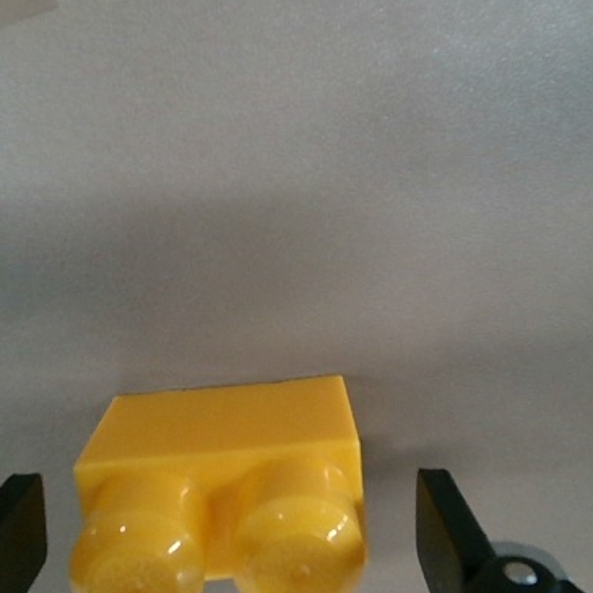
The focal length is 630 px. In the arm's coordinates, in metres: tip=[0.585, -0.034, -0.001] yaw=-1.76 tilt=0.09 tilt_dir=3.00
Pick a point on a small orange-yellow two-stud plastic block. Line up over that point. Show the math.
Small orange-yellow two-stud plastic block: at (208, 483)
Spot straight below the gripper: (233, 483)
Gap right in the image ≈ -0.004 m
Gap up in the image ≈ 0.015 m
Image right, in the arm's axes = (cos(yaw), sin(yaw)) = (cos(-1.76), sin(-1.76)) = (-0.188, -0.982)
Image up, in the arm's axes = (-sin(yaw), cos(yaw)) = (0.982, -0.188)
Move = gap right × image right + gap up × image up = -0.004 × (-0.188, -0.982) + 0.015 × (0.982, -0.188) = (0.015, 0.001) m
New position = tip + move = (0.585, -0.034) + (0.015, 0.001) = (0.600, -0.033) m
Distance to move = √(0.015² + 0.001²) = 0.015 m
Already lined up (within 0.02 m)? 0.015 < 0.02, so yes
